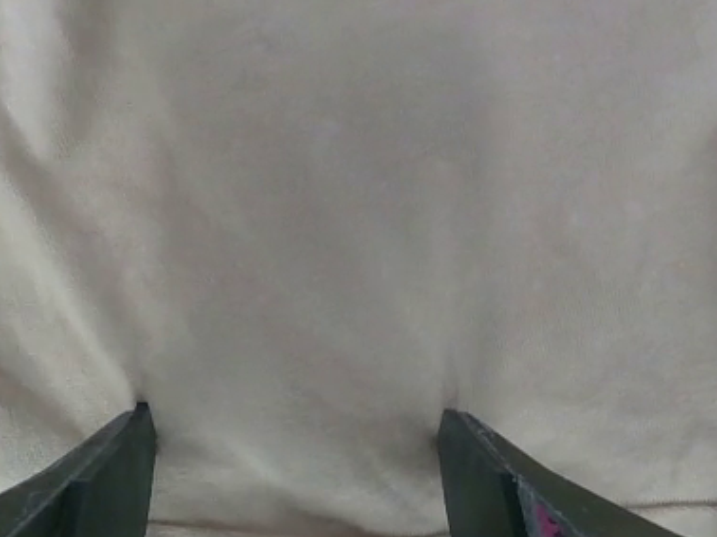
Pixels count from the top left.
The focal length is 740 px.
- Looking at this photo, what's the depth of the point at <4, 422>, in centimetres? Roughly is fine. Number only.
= 14
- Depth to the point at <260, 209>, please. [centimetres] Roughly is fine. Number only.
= 14
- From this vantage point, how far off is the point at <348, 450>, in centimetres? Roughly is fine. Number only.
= 15
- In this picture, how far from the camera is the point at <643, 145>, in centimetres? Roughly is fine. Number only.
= 14
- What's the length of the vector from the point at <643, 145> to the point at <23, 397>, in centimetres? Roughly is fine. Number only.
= 13
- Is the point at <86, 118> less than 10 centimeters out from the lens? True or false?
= False.
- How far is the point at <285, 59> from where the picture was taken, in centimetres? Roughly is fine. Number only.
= 13
